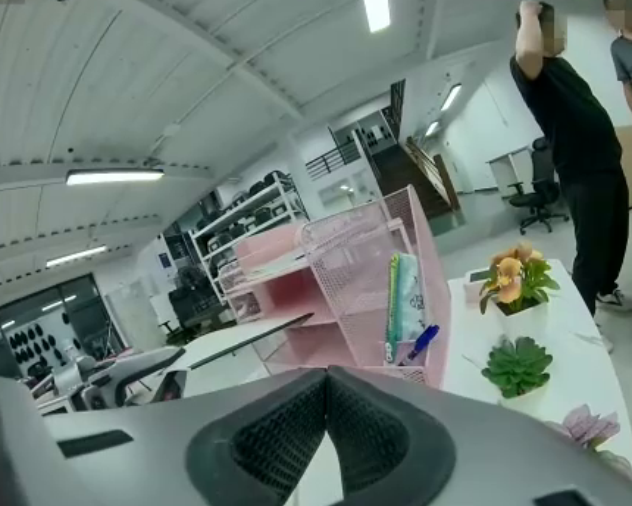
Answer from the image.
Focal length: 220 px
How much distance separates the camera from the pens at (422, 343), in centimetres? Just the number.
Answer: 25.3
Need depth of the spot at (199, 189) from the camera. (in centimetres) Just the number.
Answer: 381.7
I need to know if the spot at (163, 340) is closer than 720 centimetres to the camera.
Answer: Yes.
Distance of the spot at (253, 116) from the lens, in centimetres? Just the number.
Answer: 275.7
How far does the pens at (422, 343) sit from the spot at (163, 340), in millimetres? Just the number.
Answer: 6170
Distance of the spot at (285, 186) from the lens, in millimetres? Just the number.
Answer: 3017
